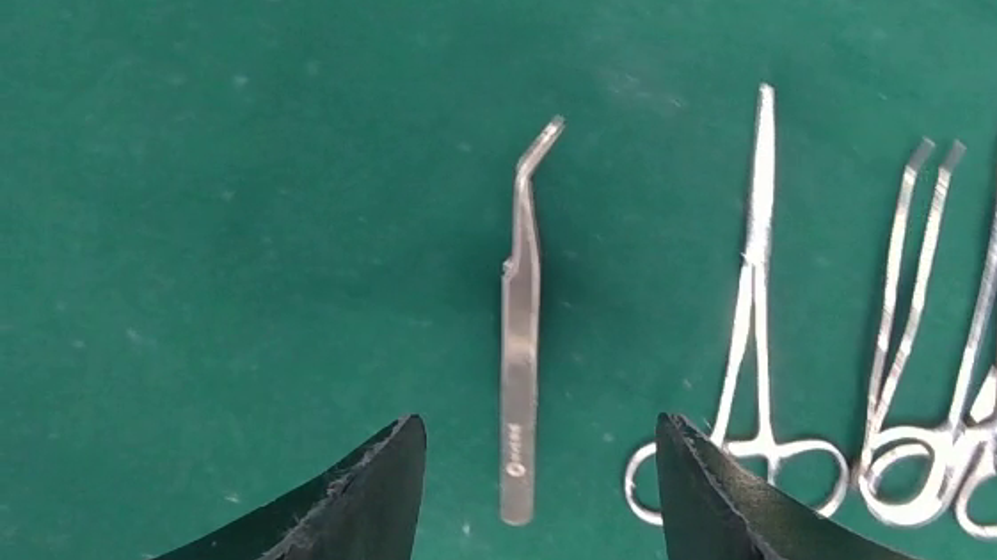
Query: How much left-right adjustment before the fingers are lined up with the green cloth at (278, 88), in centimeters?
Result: 6.3 cm to the left.
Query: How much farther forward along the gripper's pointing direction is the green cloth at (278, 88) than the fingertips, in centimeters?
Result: 6.8 cm.
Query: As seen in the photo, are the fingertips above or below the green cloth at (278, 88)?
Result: Below.
